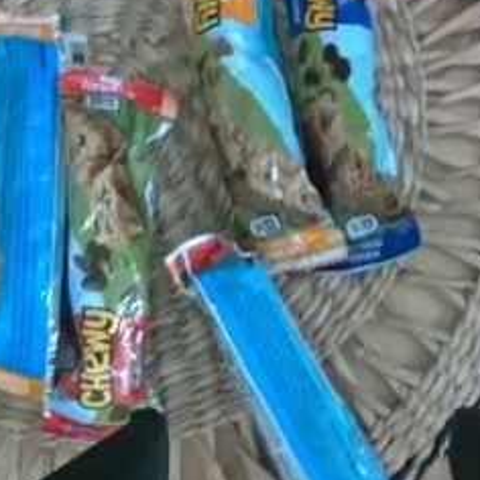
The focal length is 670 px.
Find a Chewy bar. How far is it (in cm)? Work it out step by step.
Location: (322, 450)
Endpoints: (256, 416), (326, 379)
Span in the image = √((326 - 256)² + (416 - 379)²) = 79 px
Actual span ≈ 2.7 cm
Depth = focal length × actual span / span in the image = 670 × 2.7 / 79 = 22.9 cm
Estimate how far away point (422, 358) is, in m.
0.258
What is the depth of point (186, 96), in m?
0.250
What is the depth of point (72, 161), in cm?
21.9
